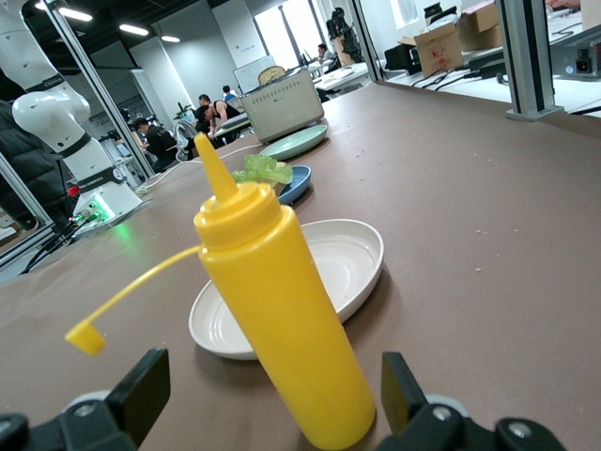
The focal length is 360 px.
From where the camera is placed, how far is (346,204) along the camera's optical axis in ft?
1.678

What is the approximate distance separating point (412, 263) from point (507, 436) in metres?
0.240

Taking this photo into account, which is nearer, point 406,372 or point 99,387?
point 406,372

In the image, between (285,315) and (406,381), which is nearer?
(406,381)

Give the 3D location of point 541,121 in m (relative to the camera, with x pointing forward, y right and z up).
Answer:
(0.499, 0.331, 0.146)

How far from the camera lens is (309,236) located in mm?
421

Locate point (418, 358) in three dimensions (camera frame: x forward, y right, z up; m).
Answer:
(0.233, 0.074, -0.085)

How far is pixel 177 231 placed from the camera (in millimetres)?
723

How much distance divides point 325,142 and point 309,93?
0.350m

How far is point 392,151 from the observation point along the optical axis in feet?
2.119

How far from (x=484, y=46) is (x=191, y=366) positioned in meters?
1.404

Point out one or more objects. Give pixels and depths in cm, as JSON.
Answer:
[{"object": "bottle", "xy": [282, 310], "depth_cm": 16.0}]

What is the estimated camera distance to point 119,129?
1658 millimetres

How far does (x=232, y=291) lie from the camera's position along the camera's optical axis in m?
0.157

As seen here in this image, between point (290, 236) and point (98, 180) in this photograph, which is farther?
point (98, 180)

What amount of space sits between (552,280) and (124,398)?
26.5 centimetres

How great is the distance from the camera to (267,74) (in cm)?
124.1

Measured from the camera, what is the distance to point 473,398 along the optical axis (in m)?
0.196
